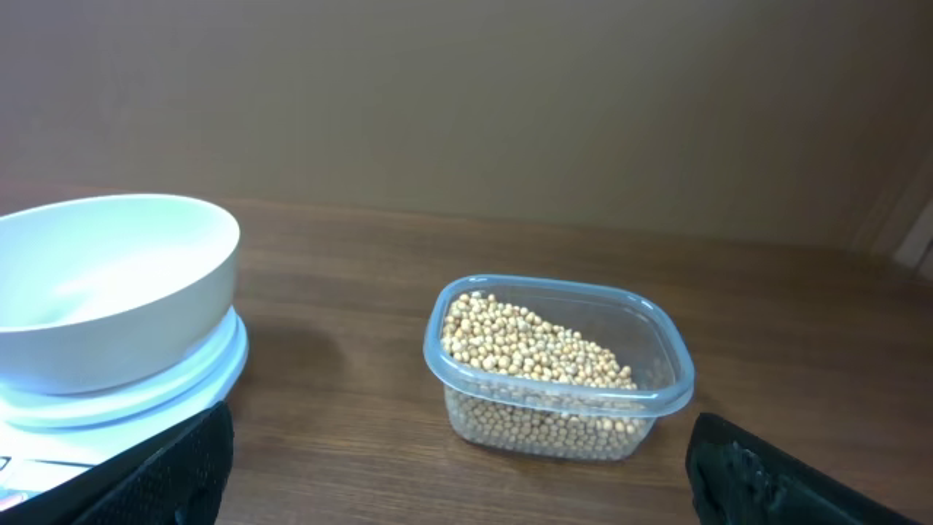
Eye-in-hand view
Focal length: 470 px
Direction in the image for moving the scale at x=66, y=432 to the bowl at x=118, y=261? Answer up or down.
Up

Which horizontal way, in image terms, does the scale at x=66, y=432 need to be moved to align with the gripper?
Right

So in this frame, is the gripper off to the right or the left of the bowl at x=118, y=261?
Right

